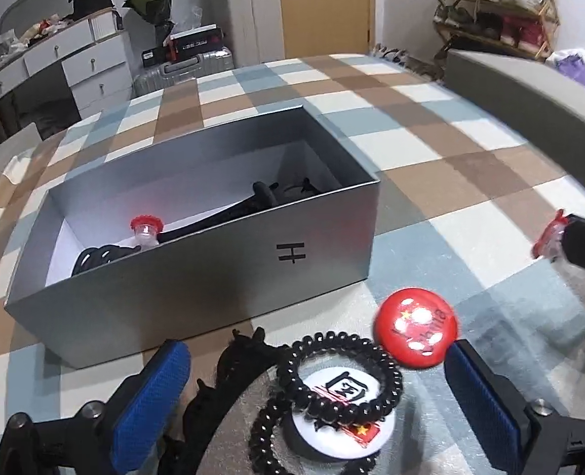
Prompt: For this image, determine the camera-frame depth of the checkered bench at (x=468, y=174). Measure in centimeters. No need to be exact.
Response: 23 cm.

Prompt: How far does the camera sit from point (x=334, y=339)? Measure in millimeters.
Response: 136 mm.

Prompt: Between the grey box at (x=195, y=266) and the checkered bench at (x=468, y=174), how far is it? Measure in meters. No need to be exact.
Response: 0.23 m.

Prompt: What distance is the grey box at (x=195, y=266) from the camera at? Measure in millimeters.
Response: 119 mm.

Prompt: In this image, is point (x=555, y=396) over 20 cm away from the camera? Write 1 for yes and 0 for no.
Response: 0

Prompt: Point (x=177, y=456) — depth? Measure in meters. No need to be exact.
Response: 0.10 m.

